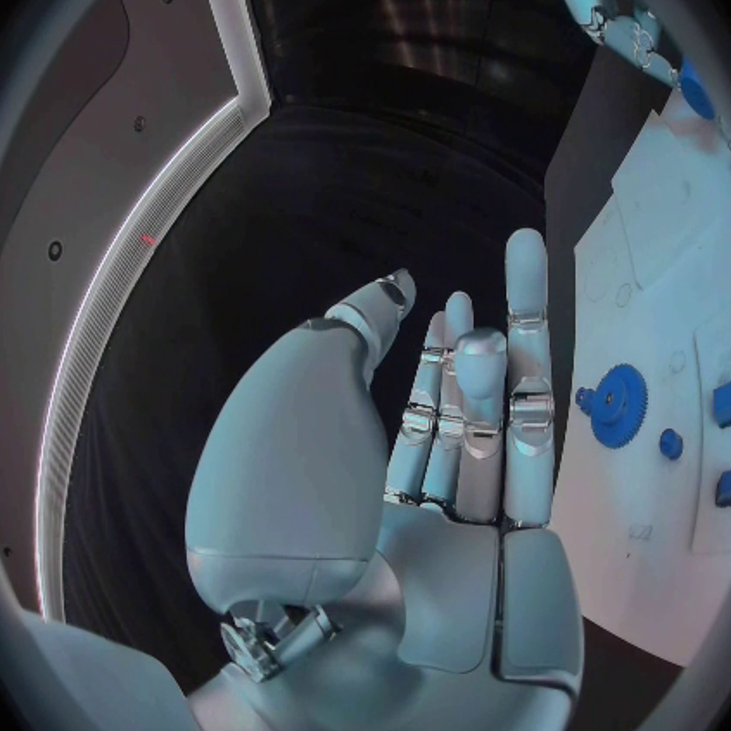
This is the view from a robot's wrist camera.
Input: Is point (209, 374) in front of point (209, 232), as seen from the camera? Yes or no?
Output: yes
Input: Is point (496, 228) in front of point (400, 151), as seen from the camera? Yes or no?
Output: yes
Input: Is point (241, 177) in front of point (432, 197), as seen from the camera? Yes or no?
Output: no
